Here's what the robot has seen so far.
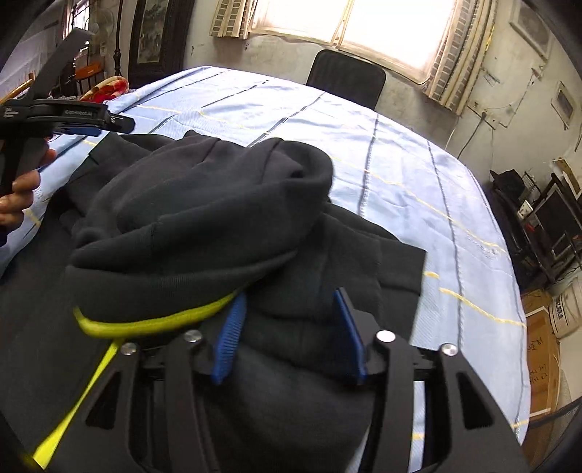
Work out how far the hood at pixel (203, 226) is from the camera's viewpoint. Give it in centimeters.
9.6 centimeters.
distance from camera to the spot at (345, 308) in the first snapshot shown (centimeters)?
9.7 centimeters.
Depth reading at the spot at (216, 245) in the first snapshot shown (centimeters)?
10.2 centimeters.
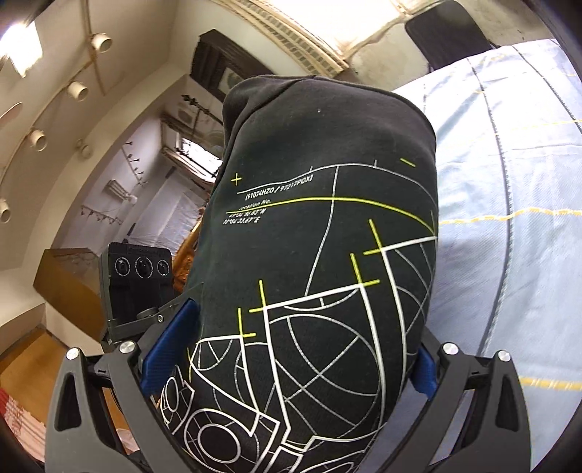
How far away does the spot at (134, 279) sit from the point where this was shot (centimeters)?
16.8 centimeters.
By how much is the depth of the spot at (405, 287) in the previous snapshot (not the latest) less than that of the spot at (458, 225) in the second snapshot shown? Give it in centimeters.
3.0 centimeters.
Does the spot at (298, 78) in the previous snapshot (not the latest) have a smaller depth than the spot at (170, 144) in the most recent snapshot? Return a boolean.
True
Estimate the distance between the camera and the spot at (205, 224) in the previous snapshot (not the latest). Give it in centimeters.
9.7 centimeters.
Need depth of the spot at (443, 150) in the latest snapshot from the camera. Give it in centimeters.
28.0 centimeters.
